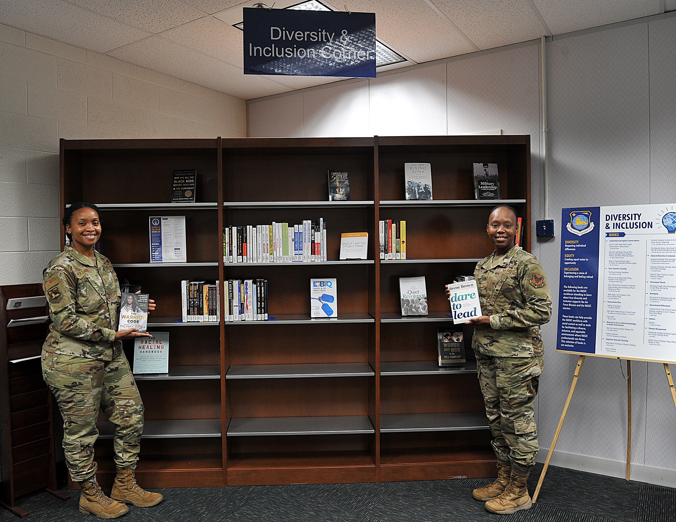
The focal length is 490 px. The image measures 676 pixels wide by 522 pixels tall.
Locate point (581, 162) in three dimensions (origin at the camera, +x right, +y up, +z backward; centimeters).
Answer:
(173, 70, -345)

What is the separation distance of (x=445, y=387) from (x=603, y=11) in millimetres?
2754

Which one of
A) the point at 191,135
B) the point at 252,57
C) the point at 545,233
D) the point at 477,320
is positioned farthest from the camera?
the point at 191,135

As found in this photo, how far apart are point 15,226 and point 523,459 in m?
3.61

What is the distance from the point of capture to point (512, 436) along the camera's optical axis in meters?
2.93

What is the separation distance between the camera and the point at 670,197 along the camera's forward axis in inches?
125

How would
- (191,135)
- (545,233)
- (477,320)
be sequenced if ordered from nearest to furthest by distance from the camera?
(477,320) < (545,233) < (191,135)

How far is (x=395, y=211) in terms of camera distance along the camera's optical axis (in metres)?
3.60

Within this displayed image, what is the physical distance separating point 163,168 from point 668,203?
342 cm

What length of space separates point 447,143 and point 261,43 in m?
1.42

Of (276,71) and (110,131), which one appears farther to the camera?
(110,131)

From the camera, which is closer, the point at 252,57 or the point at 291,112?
the point at 252,57

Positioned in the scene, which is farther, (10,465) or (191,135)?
(191,135)

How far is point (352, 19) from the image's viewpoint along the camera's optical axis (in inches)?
101

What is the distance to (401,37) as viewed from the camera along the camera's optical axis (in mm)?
3518

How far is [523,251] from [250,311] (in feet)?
5.99

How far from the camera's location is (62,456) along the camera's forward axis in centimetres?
344

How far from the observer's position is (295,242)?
3361 millimetres

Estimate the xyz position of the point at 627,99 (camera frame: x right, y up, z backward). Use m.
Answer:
(1.96, 1.09, -3.28)

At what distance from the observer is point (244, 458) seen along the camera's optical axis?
349cm

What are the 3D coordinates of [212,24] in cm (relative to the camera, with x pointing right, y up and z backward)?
(-86, 162, -332)

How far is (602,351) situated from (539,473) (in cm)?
106

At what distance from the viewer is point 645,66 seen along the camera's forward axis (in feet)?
10.5
